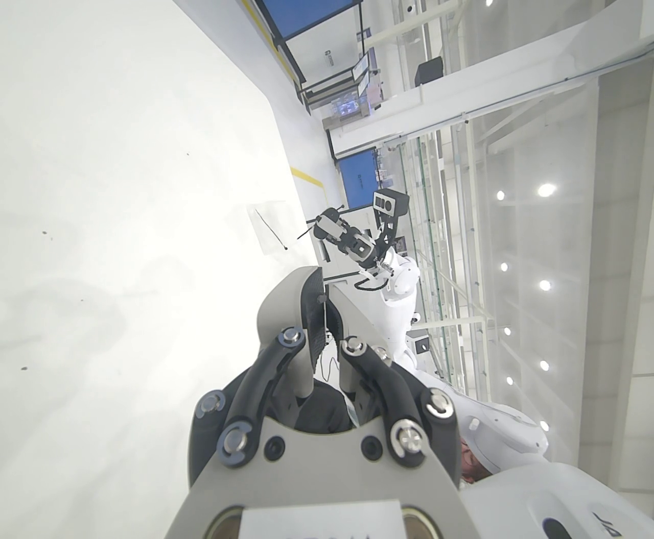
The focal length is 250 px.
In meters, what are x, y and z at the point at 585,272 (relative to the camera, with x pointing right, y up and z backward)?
(3.264, 0.175, -2.794)

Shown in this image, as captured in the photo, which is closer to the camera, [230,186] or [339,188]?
[230,186]

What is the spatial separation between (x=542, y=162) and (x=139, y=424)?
4.545 m

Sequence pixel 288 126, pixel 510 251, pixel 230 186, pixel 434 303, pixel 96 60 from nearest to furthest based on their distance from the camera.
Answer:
pixel 96 60 < pixel 230 186 < pixel 288 126 < pixel 510 251 < pixel 434 303

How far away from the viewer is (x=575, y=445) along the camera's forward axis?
132.49 inches

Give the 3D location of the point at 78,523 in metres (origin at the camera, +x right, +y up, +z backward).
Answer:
(-0.162, -0.156, -0.139)

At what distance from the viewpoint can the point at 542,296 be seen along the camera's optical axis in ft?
11.604

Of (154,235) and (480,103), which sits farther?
(480,103)

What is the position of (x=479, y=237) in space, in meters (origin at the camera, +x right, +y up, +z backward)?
(3.028, 0.957, -4.473)

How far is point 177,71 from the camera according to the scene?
0.306m

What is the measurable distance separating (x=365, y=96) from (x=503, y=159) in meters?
2.410

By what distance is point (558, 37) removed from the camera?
225.0 centimetres

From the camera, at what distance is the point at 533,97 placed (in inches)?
102.94

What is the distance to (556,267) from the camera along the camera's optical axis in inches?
125.07

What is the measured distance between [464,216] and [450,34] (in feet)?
9.326

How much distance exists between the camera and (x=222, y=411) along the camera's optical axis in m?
0.071

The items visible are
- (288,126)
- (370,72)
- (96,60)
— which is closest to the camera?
(96,60)

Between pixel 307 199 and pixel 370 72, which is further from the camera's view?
pixel 370 72

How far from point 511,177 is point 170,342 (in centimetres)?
488.4

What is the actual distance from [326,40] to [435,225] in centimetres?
366.6

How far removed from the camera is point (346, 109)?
140.86 inches

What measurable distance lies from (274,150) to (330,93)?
3242 millimetres

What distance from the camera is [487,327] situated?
4835mm
